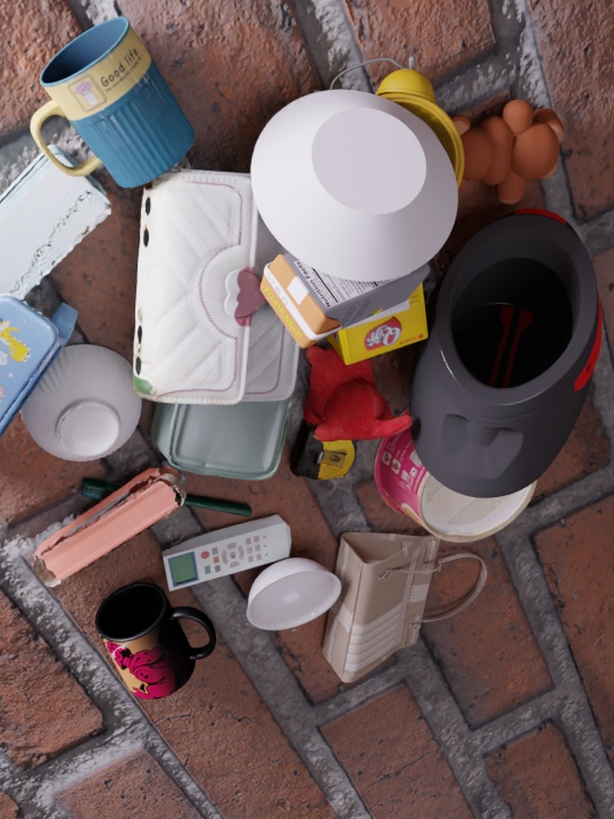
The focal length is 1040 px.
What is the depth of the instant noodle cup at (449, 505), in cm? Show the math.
Edge pixels: (376, 452), (523, 510)
True size parallel to the image plane ≈ 17.1 cm
Size in the image = √((523 - 376)² + (510 - 452)²) = 158 px
Depth = focal length · true size / size in the image = 1040 · 17.1 / 158 = 112.6 cm
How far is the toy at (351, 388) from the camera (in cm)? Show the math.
Edge pixels: (304, 419), (412, 419)
True size parallel to the image plane ≈ 10.6 cm
Size in the image = 412 - 304 = 108 px
Depth = focal length · true size / size in the image = 1040 · 10.6 / 108 = 102.1 cm
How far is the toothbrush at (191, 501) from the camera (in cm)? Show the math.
Edge pixels: (79, 486), (252, 511)
True size parallel to the image plane ≈ 18.2 cm
Size in the image = √((252 - 79)² + (511 - 486)²) = 175 px
Depth = focal length · true size / size in the image = 1040 · 18.2 / 175 = 108.2 cm
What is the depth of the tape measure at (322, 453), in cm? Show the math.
Edge pixels: (294, 442), (352, 466)
True size parallel to the image plane ≈ 6.6 cm
Size in the image = √((352 - 294)² + (466 - 442)²) = 63 px
Depth = focal length · true size / size in the image = 1040 · 6.6 / 63 = 109.0 cm
